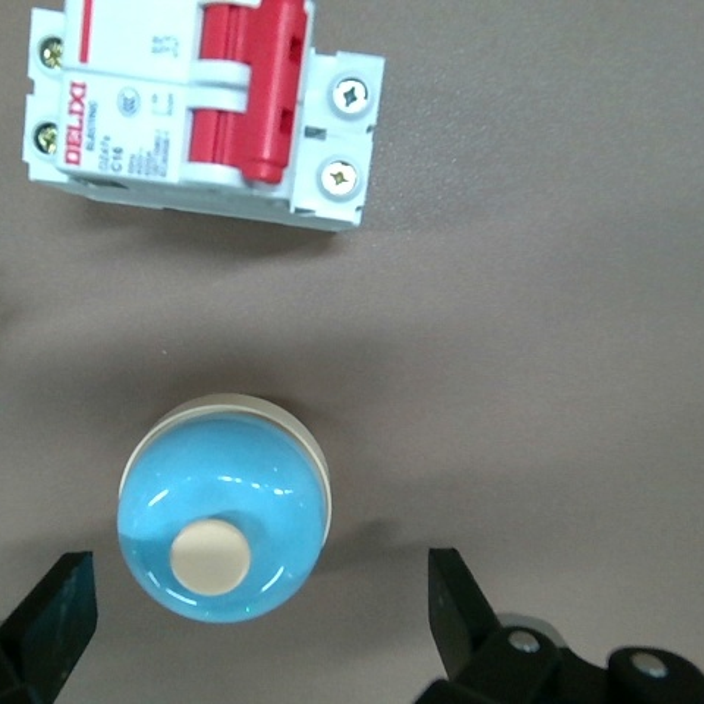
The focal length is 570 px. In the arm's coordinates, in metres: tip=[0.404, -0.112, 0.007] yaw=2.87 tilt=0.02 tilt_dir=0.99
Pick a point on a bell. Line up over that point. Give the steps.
Bell: pixel (226, 528)
Where the gripper would land: (260, 560)
Offset right in the picture: about -0.007 m
Offset up in the picture: about 0.020 m
Picture right, in the arm's axes = (cos(yaw), sin(yaw)) = (cos(2.87), sin(2.87)) = (-0.963, 0.268)
Picture up, in the arm's axes = (-sin(yaw), cos(yaw)) = (-0.268, -0.963)
Move = offset right * picture right + offset up * picture up = -0.007 * (-0.963, 0.268) + 0.020 * (-0.268, -0.963) = (0.001, -0.021) m
New position = tip + move = (0.404, -0.112) + (0.001, -0.021) = (0.405, -0.133) m
Length of the move = sqrt(0.001^2 + (-0.021)^2) = 0.021 m
Already lined up (within 0.02 m)? 0.021 >= 0.02, so no
